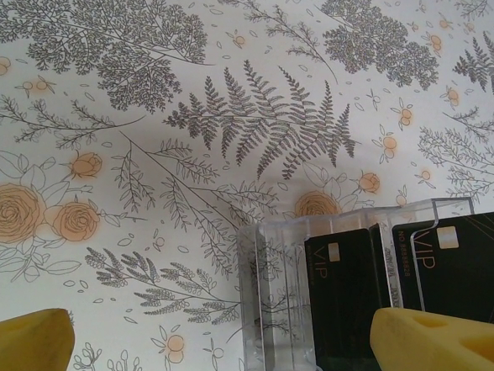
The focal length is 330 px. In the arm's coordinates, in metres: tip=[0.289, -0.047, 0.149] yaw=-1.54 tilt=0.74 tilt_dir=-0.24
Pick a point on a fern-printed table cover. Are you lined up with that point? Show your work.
Fern-printed table cover: pixel (133, 129)
Spot straight below the gripper: (186, 301)
Gap right in the picture ≈ -0.041 m
Gap up in the picture ≈ 0.121 m
Picture right, in the arm's axes = (cos(yaw), sin(yaw)) = (cos(-1.54), sin(-1.54)) = (0.031, -1.000)
Picture up, in the arm's axes = (-sin(yaw), cos(yaw)) = (1.000, 0.031)
Move = gap right × picture right + gap up × picture up = -0.041 × (0.031, -1.000) + 0.121 × (1.000, 0.031) = (0.120, 0.045) m
Target = tip + move = (0.289, -0.047) + (0.120, 0.045) = (0.409, -0.002) m
Distance to move = √(0.120² + 0.045²) = 0.128 m
Lined up (within 0.02 m)? 0.128 ≥ 0.02, so no
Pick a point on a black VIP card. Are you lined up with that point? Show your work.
Black VIP card: pixel (454, 251)
Spot straight below the gripper: (186, 301)
Gap right in the picture ≈ 0.127 m
Gap up in the picture ≈ 0.026 m
Picture right, in the arm's axes = (cos(yaw), sin(yaw)) = (cos(-1.54), sin(-1.54)) = (0.031, -1.000)
Picture up, in the arm's axes = (-sin(yaw), cos(yaw)) = (1.000, 0.031)
Move = gap right × picture right + gap up × picture up = 0.127 × (0.031, -1.000) + 0.026 × (1.000, 0.031) = (0.030, -0.126) m
Target = tip + move = (0.289, -0.047) + (0.030, -0.126) = (0.319, -0.173) m
Distance to move = √(0.030² + (-0.126)²) = 0.130 m
Lined up (within 0.02 m)? 0.130 ≥ 0.02, so no
